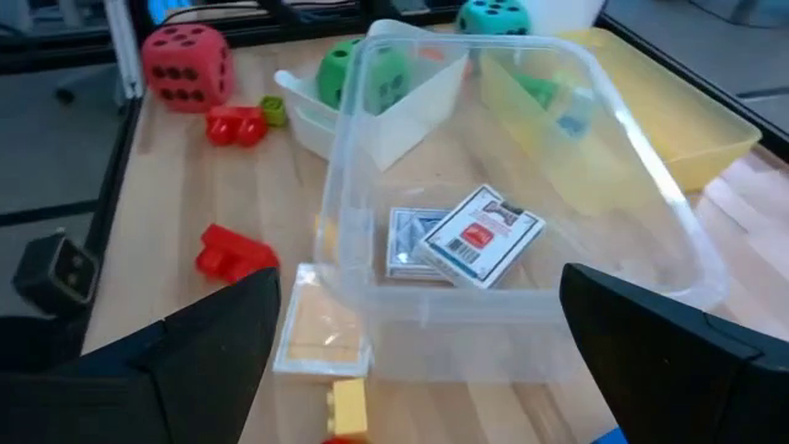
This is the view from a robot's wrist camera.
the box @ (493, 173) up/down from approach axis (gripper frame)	50 millimetres down
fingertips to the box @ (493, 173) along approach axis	335 millimetres
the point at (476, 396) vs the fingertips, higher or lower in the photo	lower
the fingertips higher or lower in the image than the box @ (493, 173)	lower
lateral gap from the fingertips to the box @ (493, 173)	98 millimetres right
